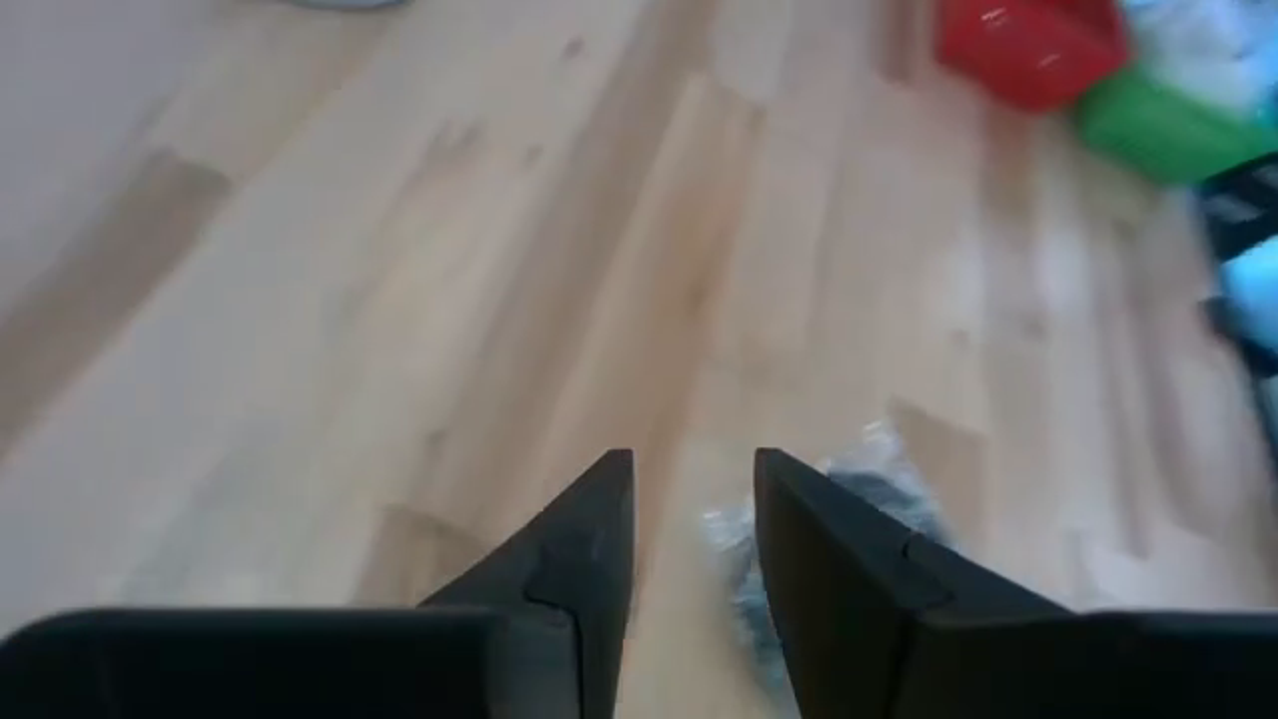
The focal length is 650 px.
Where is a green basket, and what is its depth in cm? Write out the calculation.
Location: (1179, 138)
Edges: (1085, 96), (1236, 163)
Span in pixels = √((1236 - 1085)² + (163 - 96)²) = 165 px
Real span ≈ 10.5 cm
Depth = focal length · real span / span in pixels = 650 · 10.5 / 165 = 41.4 cm
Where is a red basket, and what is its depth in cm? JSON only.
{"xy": [1041, 48], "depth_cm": 39.8}
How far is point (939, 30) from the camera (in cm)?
42.4
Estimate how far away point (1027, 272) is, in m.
0.354
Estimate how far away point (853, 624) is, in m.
0.068
